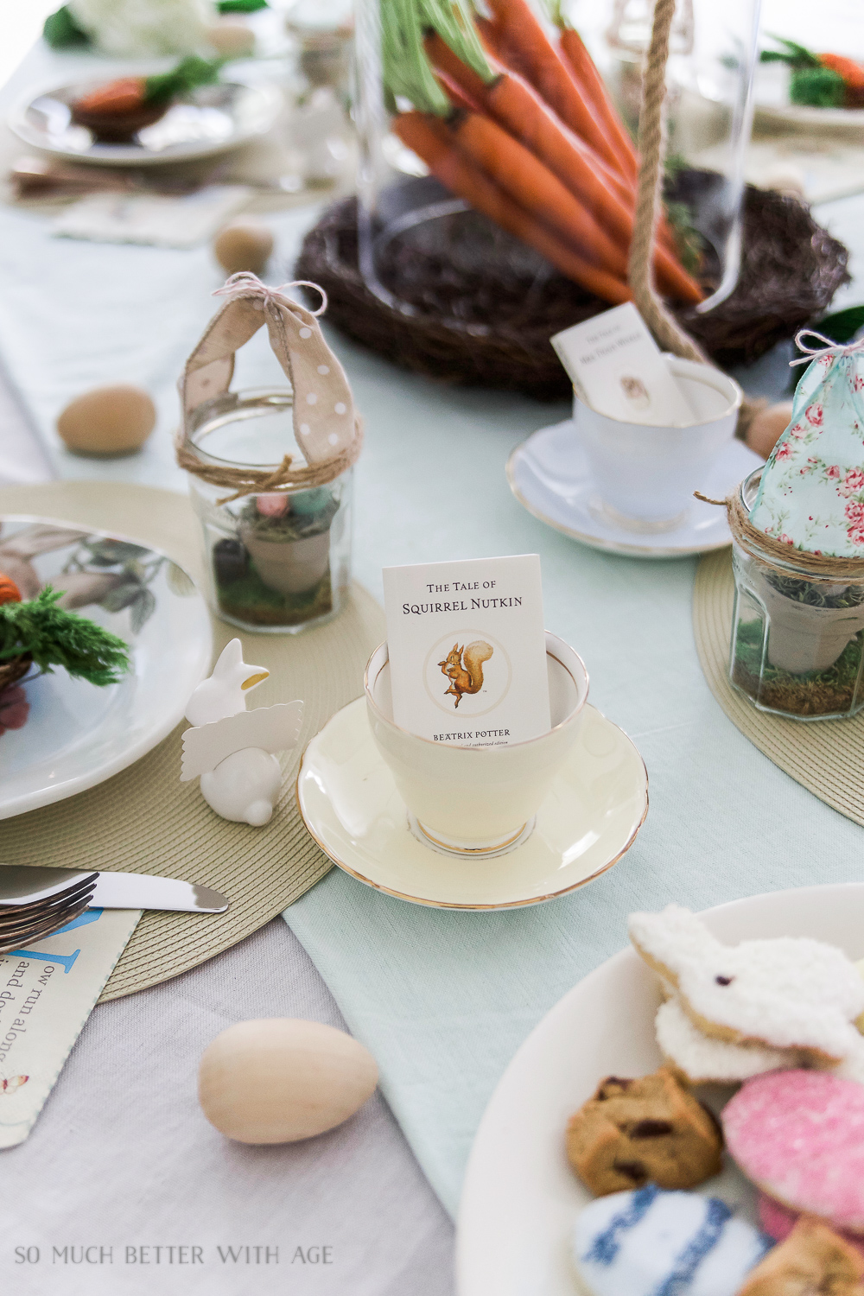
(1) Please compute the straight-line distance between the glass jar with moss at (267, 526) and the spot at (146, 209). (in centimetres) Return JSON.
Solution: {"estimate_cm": 55}
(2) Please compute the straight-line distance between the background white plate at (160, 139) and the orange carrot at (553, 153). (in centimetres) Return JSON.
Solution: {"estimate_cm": 44}
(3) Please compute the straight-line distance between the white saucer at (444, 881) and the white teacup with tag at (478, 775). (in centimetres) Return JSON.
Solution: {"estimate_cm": 5}
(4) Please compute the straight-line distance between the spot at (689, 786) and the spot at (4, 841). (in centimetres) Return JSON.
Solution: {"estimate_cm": 28}
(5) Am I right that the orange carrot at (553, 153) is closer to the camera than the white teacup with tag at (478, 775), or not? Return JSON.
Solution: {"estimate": false}
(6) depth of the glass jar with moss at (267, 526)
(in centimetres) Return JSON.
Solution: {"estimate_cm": 69}
